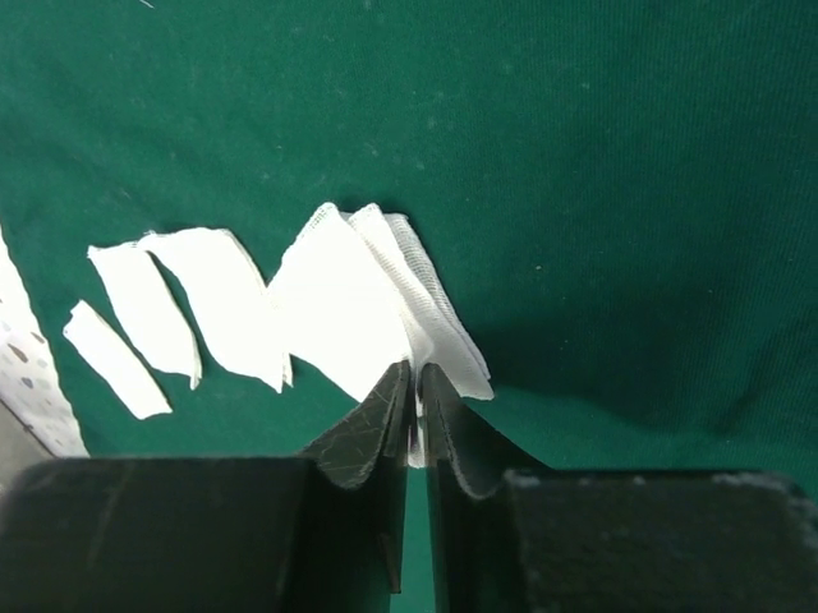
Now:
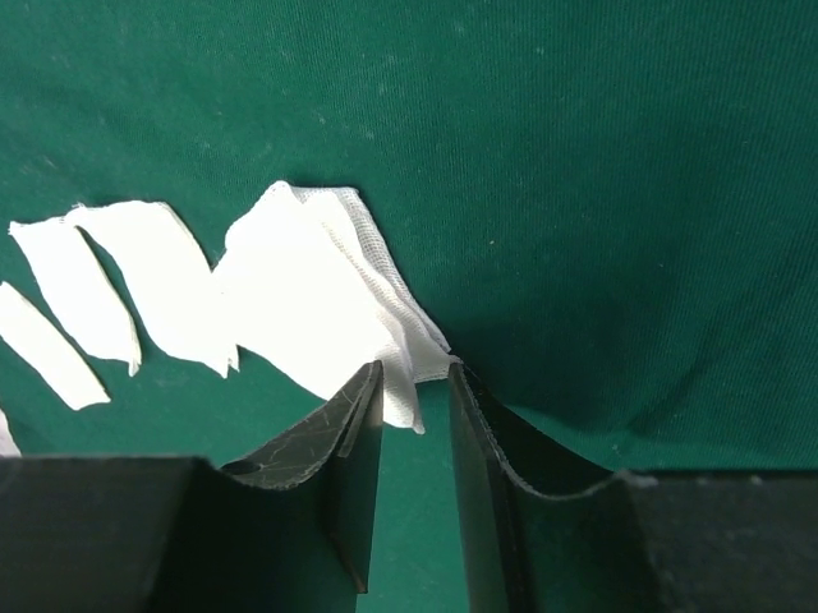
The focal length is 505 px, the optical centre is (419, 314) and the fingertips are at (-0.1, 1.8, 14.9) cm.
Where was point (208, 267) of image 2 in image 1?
[265, 288]
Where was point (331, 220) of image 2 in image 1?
[382, 245]
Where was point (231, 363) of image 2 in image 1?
[286, 379]
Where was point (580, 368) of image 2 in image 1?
[628, 390]
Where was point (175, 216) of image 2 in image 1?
[236, 241]
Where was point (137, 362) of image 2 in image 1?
[198, 376]
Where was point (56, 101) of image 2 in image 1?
[133, 139]
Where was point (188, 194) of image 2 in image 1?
[249, 221]
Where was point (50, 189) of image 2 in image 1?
[125, 217]
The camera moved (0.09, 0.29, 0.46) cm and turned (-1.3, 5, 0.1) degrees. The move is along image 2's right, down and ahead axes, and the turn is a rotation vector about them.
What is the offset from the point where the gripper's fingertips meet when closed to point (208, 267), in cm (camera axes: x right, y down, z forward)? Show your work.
Same point in image 1: (265, 288)
Lens distortion: small
With the camera's turn undone = (265, 288) rotated by (1.3, -5, -0.1) degrees = (215, 276)
Parallax in y = 276 − 267 = 9 px, too small to triangulate
Estimated depth ≈ 16.8 cm
Right of the camera = (x − centre x) × depth / focal length = (208 − 419) × 16.8 / 505 = -7.0 cm
Down from the camera = (y − centre y) × depth / focal length = (267 − 314) × 16.8 / 505 = -1.6 cm
Offset = (right, down, depth) − fingertips = (-7.0, -1.6, 16.8) − (-0.1, 1.8, 14.9) = (-6.9, -3.4, 1.9) cm
Is that point where the fingertips would close? no
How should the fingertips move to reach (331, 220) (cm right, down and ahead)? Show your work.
Same point in image 1: (382, 245)
Lens distortion: small
With the camera's turn undone = (382, 245) rotated by (1.3, -5, -0.1) degrees = (337, 233)
Parallax in y = 233 − 220 = 13 px
Pixels from centre = 233 − 314 = -81 px
Depth = (focal length × move down − pixels from centre × move ahead) / parallax = (505 × 0.29 − (-81) × 0.46) / 13 = (146.45 − (-37.26)) / 13 = 183.71 / 13 = 14.1 cm
Right of the camera = (x − centre x) × depth / focal length = (331 − 419) × 14.1 / 505 = -2.5 cm
Down from the camera = (y − centre y) × depth / focal length = (220 − 314) × 14.1 / 505 = -2.6 cm
Offset = (right, down, depth) − fingertips = (-2.5, -2.6, 14.1) − (-0.1, 1.8, 14.9) = (-2.4, -4.4, -0.8) cm
Is that point where the fingertips would close? no
